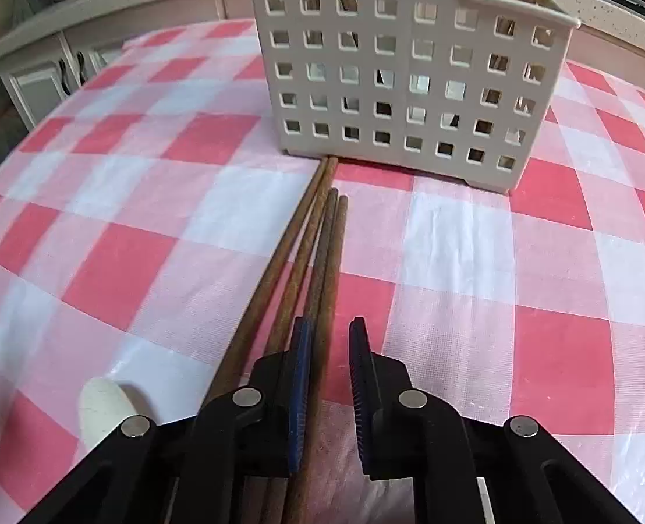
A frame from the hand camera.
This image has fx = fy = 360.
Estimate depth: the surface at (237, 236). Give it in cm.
approx. 17.7cm
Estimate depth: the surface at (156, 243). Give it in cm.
approx. 17.8cm
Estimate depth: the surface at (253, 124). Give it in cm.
approx. 23.5cm
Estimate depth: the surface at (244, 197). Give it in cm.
approx. 19.3cm
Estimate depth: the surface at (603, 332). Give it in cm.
approx. 13.0cm
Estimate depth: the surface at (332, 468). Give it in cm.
approx. 11.4cm
